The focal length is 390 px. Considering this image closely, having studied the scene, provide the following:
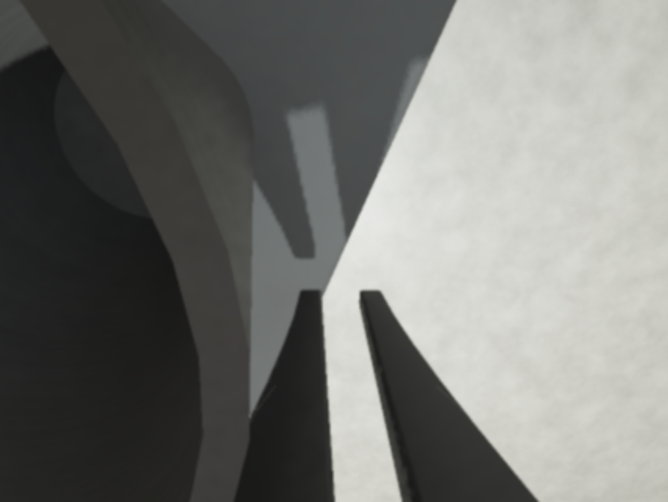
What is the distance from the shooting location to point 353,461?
1.090 metres

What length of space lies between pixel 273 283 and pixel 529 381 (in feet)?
3.440

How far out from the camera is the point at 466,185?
2.539 ft

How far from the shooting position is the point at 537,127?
73.4cm

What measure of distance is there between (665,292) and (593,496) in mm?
679

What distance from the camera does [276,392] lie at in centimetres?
7.7

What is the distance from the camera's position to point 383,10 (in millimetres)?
98

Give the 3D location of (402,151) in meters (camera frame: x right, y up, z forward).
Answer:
(0.127, 0.189, 0.736)

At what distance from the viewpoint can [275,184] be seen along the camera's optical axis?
0.116 m

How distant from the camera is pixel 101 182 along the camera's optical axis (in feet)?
0.354

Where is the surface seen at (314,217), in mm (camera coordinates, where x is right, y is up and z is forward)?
(-6, 11, 121)

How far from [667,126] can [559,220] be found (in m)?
0.246

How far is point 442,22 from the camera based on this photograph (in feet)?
0.331

